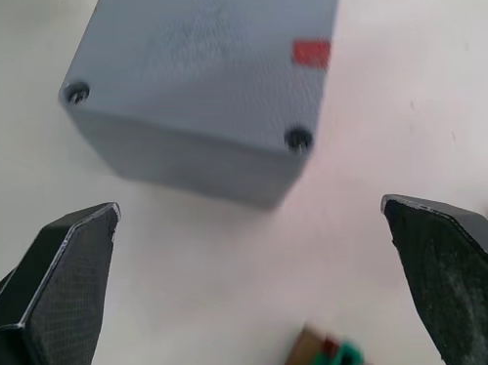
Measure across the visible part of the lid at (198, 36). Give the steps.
Physical size ≈ 7.0 cm
Edge pixels: (91, 18), (327, 59)
Size in pixels = √((327 − 91)² + (59 − 18)²) = 240 px
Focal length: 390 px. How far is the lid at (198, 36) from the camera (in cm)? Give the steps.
Depth = focal length × physical size / size in pixels = 390 × 7.0 / 240 = 11.4 cm
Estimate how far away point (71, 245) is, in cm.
7.2
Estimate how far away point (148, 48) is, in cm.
11.0
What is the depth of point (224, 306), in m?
0.140
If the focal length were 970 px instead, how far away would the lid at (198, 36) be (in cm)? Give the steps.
Depth = focal length × physical size / size in pixels = 970 × 7.0 / 240 = 28.3 cm
